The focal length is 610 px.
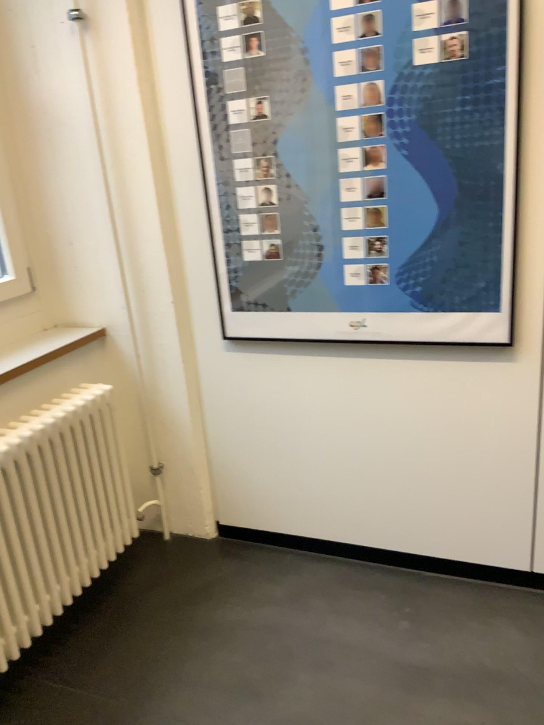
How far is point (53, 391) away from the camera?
1994 millimetres

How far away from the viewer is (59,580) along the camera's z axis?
186cm

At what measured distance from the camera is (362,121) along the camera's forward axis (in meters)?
1.68

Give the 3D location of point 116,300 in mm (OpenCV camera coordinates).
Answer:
(-559, -196, 2189)

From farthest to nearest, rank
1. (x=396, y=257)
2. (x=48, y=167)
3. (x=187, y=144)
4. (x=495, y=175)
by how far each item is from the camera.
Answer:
1. (x=48, y=167)
2. (x=187, y=144)
3. (x=396, y=257)
4. (x=495, y=175)

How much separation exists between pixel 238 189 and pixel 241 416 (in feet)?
2.59

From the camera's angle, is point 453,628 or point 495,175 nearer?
point 495,175

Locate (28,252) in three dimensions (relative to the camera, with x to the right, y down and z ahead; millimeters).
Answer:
(-855, -362, 2137)

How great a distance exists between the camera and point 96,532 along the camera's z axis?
78.6 inches

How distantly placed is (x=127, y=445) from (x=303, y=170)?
1.21m

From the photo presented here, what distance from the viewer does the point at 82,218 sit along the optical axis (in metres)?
2.12

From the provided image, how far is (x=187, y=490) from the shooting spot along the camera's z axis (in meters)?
2.35

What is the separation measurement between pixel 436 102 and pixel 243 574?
1656 mm

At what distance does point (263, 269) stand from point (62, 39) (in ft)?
3.22

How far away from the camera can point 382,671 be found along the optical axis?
1723mm

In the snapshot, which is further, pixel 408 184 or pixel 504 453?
pixel 504 453

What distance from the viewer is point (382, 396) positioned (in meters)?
1.95

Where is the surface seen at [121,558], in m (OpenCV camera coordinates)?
(-0.56, 0.77, 2.29)

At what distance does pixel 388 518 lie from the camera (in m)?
2.09

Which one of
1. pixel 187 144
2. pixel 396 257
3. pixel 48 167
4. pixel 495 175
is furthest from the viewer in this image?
pixel 48 167

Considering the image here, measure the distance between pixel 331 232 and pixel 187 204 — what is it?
1.64 ft

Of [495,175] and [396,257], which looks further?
[396,257]

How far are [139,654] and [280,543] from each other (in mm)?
655
